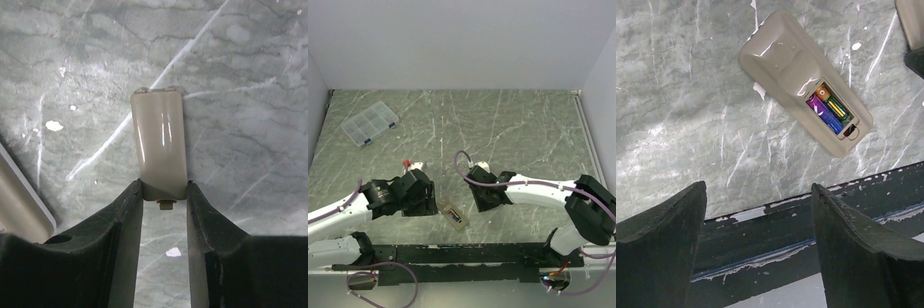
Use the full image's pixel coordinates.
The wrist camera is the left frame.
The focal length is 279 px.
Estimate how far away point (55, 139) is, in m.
0.145
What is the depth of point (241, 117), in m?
0.134
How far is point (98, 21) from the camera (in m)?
0.117
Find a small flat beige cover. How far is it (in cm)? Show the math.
Pixel: (158, 138)
Edge pixels: (136, 150), (185, 146)
Apparent span = sqrt((185 - 136)^2 + (150 - 146)^2) = 49 px
Real span: about 2.4 cm
Distance from the camera = focal length * real span / apparent span = 279 * 2.4 / 49 = 13.7 cm
